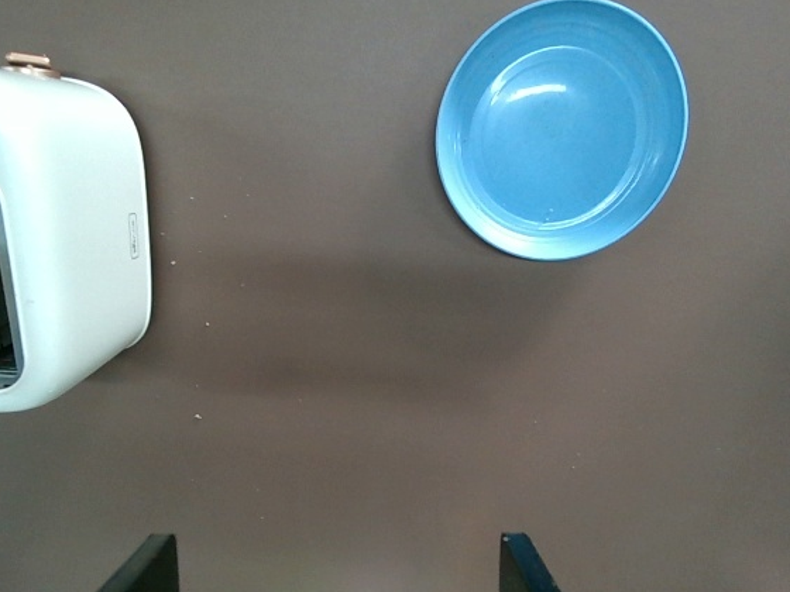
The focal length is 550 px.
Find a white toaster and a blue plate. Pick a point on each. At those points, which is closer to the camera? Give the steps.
White toaster: at (62, 206), depth ≈ 35.0 cm
Blue plate: at (563, 126), depth ≈ 44.9 cm
Comparison: 35.0 < 44.9
Closer: white toaster
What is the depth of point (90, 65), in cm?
44.6
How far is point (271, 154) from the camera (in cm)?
46.7
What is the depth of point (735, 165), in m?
0.462
